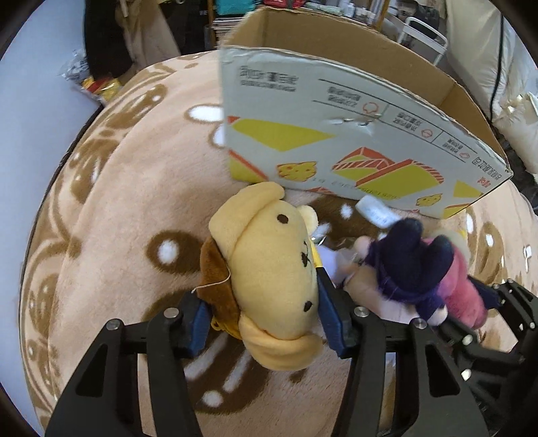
Could a parallel gripper set to 4 cm close around the yellow plush dog?
Answer: No
Depth-wise, which is further back, the blanket seen at (122,220) or the yellow plush dog?
Answer: The blanket
